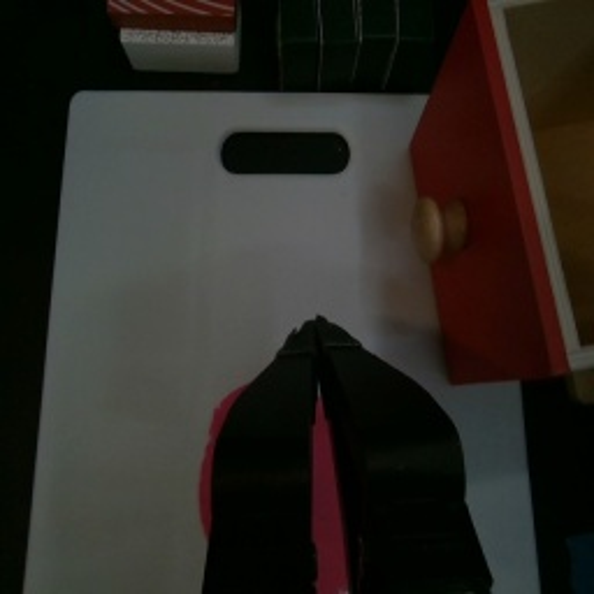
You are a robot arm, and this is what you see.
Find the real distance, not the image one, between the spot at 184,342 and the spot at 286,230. Best guess: 7.5 centimetres.
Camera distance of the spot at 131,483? Close to 19.0 centimetres.
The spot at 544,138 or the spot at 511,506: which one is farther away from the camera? The spot at 544,138 is further.
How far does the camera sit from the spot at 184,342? It's 20.2 centimetres away.
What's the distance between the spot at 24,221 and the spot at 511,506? The distance is about 30.3 centimetres.
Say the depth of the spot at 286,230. It's about 21.4 centimetres away.
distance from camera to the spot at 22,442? About 19.6 centimetres.
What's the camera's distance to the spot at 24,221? That's 21.6 centimetres.
